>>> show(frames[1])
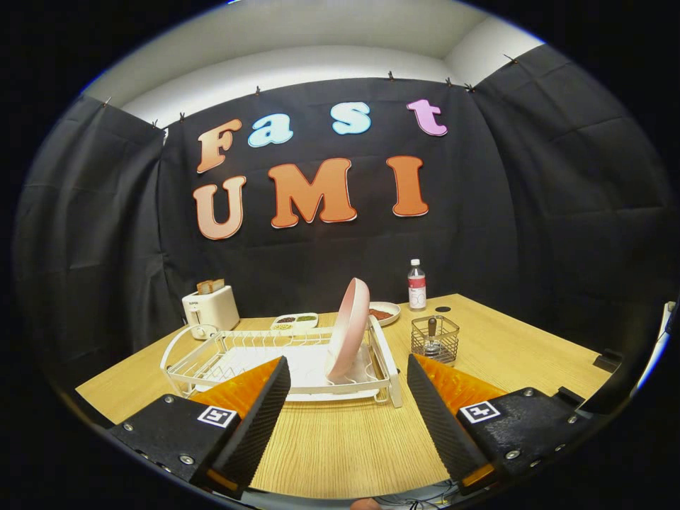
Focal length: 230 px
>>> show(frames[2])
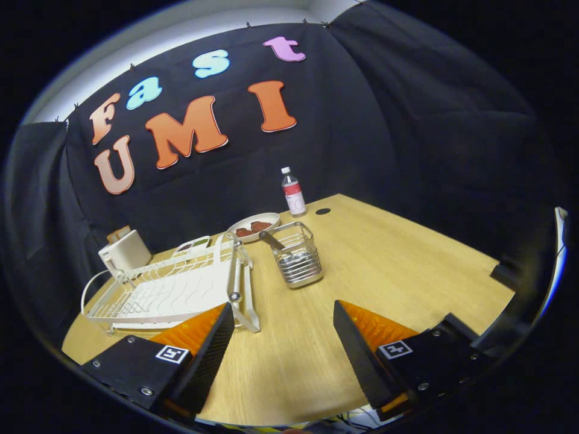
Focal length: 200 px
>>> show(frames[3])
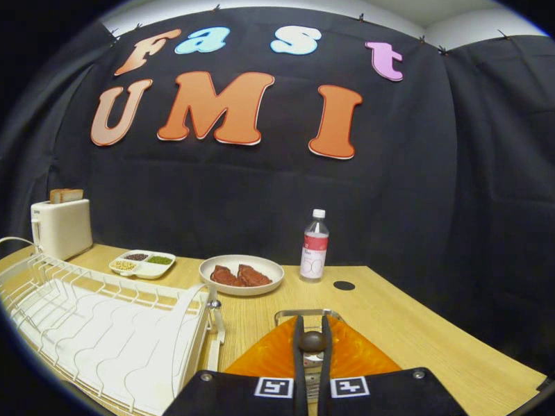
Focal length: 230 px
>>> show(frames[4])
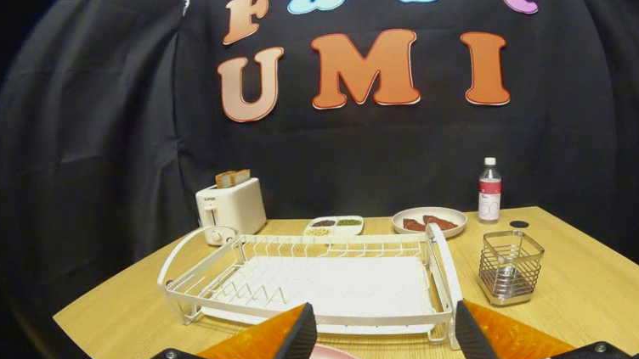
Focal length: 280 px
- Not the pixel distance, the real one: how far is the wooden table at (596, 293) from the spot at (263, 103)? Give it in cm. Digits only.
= 103.2
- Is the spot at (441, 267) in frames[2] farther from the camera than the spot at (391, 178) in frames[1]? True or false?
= false
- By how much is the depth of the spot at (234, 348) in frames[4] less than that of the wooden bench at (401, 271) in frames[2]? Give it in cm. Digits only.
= 19.6
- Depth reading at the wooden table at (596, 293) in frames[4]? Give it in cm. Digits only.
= 21.6
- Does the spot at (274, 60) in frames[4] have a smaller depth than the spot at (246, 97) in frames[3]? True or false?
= false
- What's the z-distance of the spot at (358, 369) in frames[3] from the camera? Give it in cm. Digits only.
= 6.9
